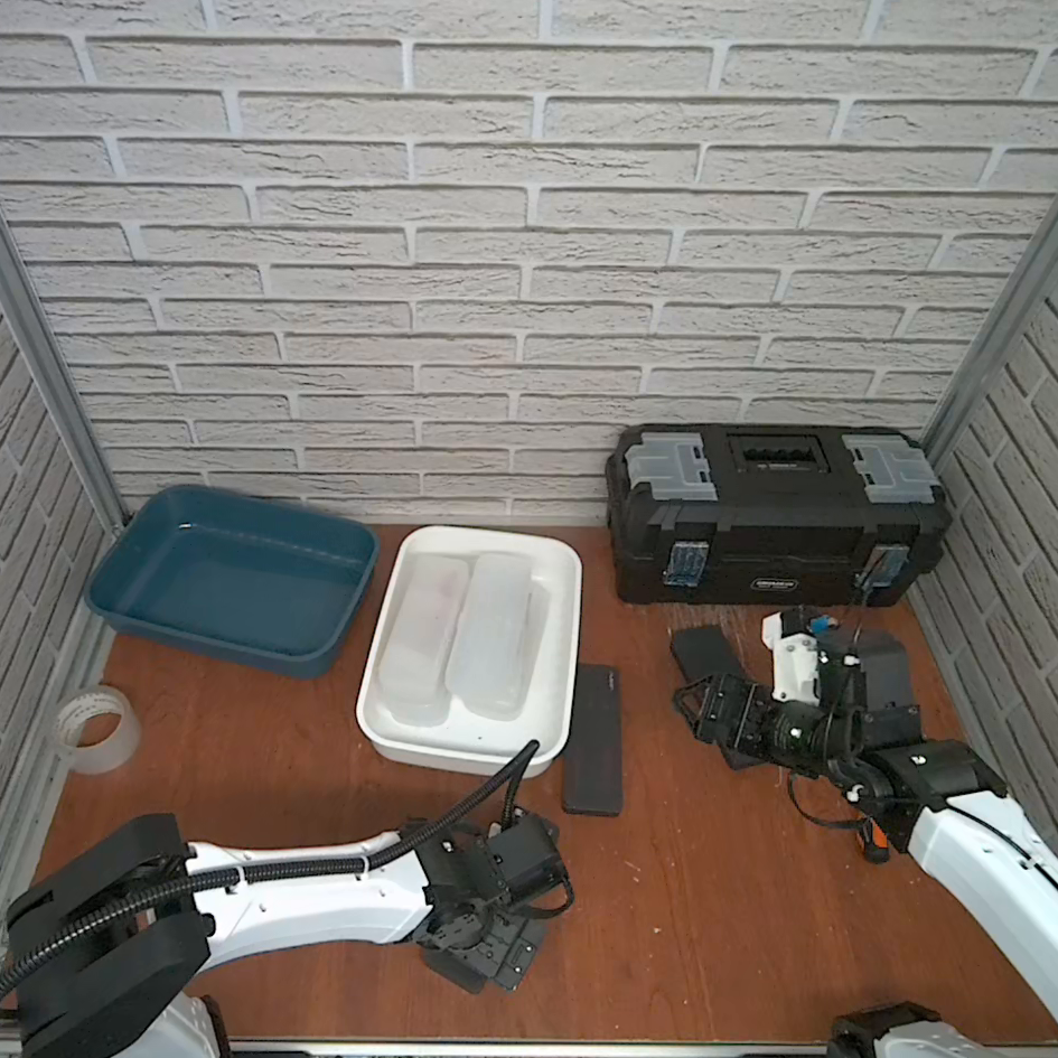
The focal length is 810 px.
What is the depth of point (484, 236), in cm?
93.7
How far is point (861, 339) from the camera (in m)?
1.04
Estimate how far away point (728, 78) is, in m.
0.81
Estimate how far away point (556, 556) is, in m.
1.12
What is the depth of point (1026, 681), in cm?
97.7
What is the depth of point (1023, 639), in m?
0.98
